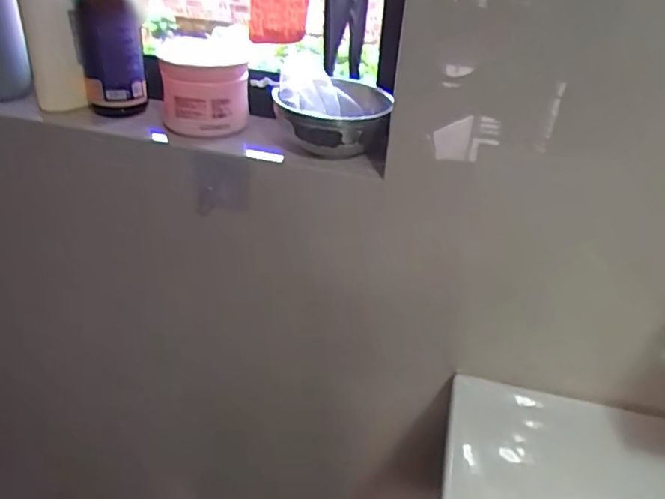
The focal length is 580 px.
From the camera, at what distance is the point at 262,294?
2.700ft

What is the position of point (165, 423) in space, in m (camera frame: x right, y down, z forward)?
(-0.288, 0.301, 1.004)

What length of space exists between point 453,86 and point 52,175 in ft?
2.253

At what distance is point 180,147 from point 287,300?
0.274 m

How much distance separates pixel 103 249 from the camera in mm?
804

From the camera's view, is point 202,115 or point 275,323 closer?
point 202,115

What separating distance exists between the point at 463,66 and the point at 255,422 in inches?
27.97

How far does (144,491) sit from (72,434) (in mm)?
165

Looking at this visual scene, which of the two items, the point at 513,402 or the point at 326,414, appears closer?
the point at 513,402

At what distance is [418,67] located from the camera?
979 mm

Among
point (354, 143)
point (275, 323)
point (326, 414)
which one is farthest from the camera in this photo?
point (326, 414)

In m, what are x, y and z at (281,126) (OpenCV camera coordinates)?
(-0.055, -0.132, 0.627)

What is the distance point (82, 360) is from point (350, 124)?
62.9 centimetres

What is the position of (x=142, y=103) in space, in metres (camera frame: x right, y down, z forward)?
(-0.235, -0.181, 0.720)

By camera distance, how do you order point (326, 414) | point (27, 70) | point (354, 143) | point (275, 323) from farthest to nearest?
point (326, 414) > point (275, 323) > point (27, 70) > point (354, 143)

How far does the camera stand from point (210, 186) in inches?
25.72

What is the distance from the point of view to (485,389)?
682 millimetres

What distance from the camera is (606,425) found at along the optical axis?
64.8 centimetres

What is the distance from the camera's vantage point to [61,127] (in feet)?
2.332

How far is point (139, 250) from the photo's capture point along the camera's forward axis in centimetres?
79.3

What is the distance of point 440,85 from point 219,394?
66.2cm

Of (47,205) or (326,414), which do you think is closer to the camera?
(47,205)

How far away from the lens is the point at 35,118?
73.1 cm
